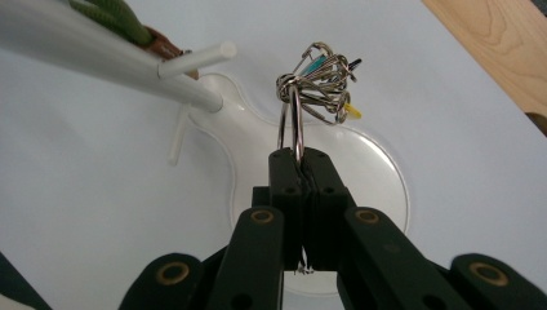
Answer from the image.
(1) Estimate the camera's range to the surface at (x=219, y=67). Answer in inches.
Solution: About 11 inches from the camera.
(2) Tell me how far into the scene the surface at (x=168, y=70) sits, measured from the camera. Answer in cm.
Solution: The surface at (x=168, y=70) sits about 13 centimetres away.
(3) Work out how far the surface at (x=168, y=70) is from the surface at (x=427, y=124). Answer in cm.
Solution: The distance is about 24 centimetres.
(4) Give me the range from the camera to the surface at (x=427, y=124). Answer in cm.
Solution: Around 26 centimetres.
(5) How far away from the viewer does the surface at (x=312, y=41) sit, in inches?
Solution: Roughly 11 inches from the viewpoint.
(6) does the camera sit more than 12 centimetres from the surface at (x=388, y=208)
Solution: yes
